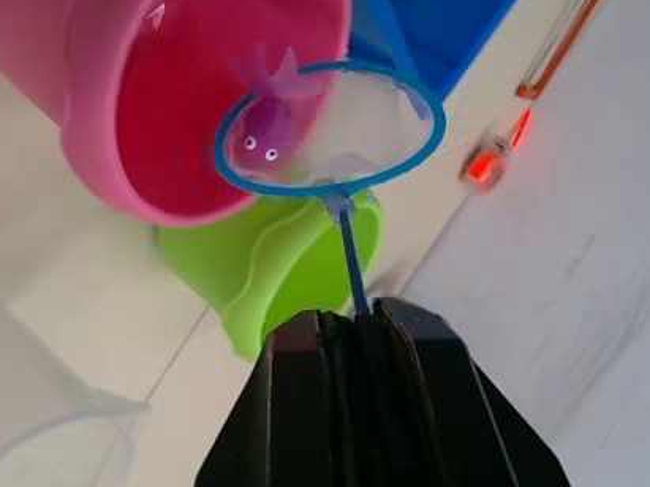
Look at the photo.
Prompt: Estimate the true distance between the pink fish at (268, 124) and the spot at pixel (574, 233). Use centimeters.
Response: 62.5 cm.

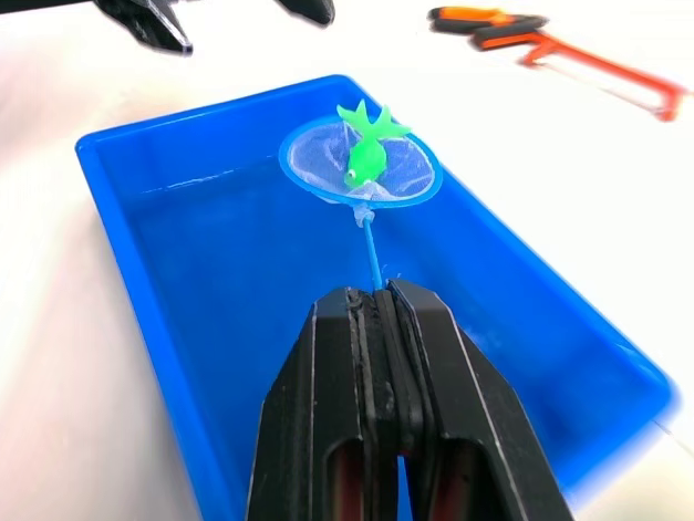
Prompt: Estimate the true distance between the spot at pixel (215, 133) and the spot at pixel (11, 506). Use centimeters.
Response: 22.2 cm.

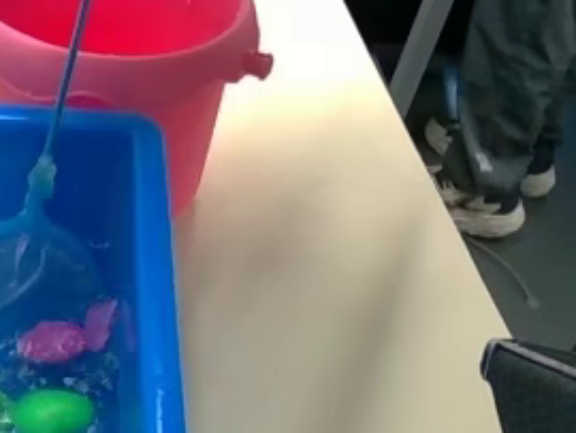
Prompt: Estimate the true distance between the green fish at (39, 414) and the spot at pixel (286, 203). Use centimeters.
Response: 17.8 cm.

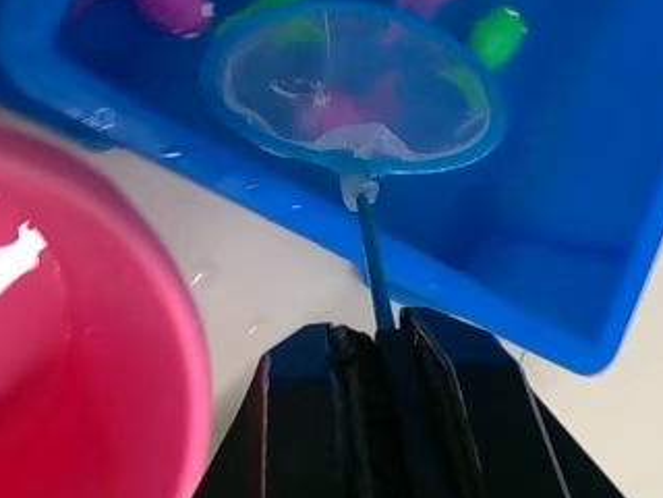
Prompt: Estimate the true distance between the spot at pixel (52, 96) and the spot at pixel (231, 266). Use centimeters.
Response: 9.6 cm.

